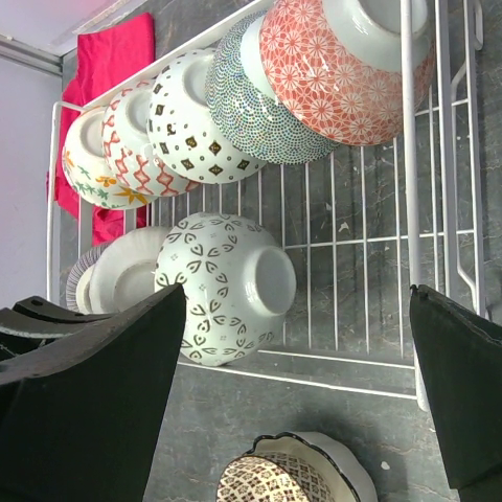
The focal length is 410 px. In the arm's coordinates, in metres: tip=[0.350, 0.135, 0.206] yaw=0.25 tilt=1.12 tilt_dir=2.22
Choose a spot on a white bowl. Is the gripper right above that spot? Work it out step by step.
White bowl: pixel (234, 274)
Going straight down, the gripper lands at: (461, 294)
Offset right in the picture ≈ -0.113 m
Offset up in the picture ≈ 0.013 m
Picture right, in the arm's axes = (cos(yaw), sin(yaw)) = (cos(0.25), sin(0.25)) = (0.969, 0.247)
Picture up, in the arm's axes = (-sin(yaw), cos(yaw)) = (-0.247, 0.969)
Move = offset right · picture right + offset up · picture up = -0.113 · (0.969, 0.247) + 0.013 · (-0.247, 0.969) = (-0.113, -0.015) m
New position = tip + move = (0.350, 0.135) + (-0.113, -0.015) = (0.237, 0.120) m
Length of the move = √((-0.113)² + (-0.015)²) = 0.114 m
Lined up (within 0.02 m)? 0.114 ≥ 0.02, so no
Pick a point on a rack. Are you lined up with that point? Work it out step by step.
Rack: pixel (449, 248)
Going straight down, the gripper lands at: (461, 294)
Offset right in the picture ≈ 0.027 m (as if seen from straight overhead; perspective puts the point's pixel left of the landing spot)
Offset up in the picture ≈ 0.024 m
Picture right, in the arm's axes = (cos(yaw), sin(yaw)) = (cos(0.25), sin(0.25)) = (0.969, 0.247)
Picture up, in the arm's axes = (-sin(yaw), cos(yaw)) = (-0.247, 0.969)
Move = offset right · picture right + offset up · picture up = 0.027 · (0.969, 0.247) + 0.024 · (-0.247, 0.969) = (0.020, 0.030) m
New position = tip + move = (0.350, 0.135) + (0.020, 0.030) = (0.370, 0.165) m
Length of the move = √(0.020² + 0.030²) = 0.036 m
Lined up (within 0.02 m)? 0.036 ≥ 0.02, so no
